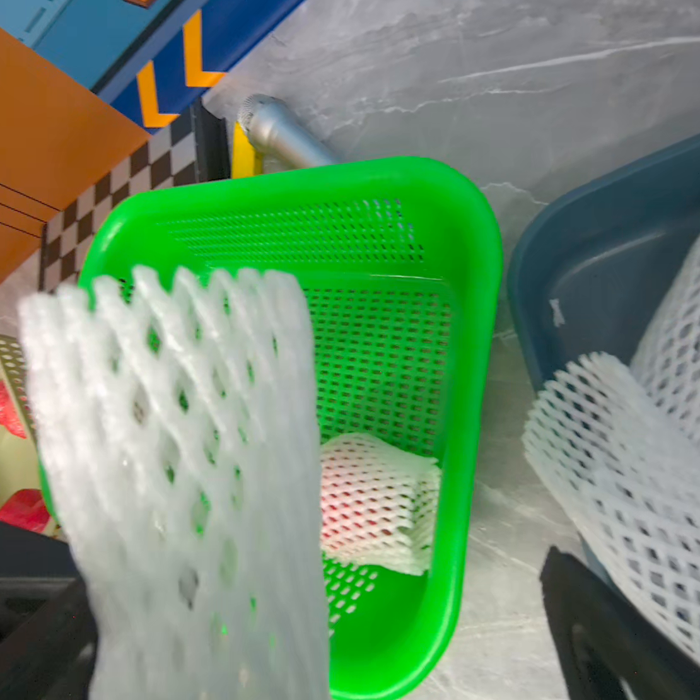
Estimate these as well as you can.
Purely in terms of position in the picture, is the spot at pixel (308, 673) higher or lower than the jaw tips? lower
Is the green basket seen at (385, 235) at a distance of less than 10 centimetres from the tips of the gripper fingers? no
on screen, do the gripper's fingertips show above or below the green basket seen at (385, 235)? below
